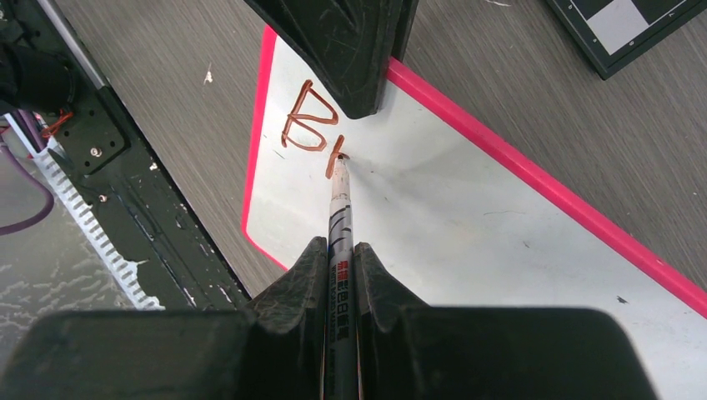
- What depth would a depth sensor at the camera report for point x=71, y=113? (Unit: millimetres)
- roughly 388 mm
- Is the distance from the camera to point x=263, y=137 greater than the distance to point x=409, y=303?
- yes
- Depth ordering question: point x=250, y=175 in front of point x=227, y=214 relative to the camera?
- yes
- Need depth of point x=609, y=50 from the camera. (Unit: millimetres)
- roughly 306 mm
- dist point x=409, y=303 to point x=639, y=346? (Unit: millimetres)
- roughly 149 mm
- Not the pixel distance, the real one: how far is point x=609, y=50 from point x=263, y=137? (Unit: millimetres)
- roughly 306 mm
